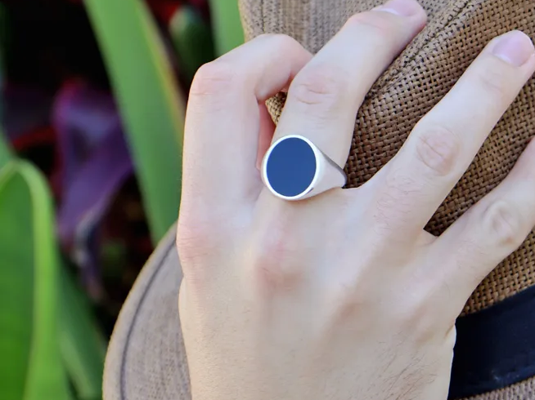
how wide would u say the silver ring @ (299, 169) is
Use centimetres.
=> 2.1 cm.
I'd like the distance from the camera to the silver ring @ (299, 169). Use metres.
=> 0.235 m.
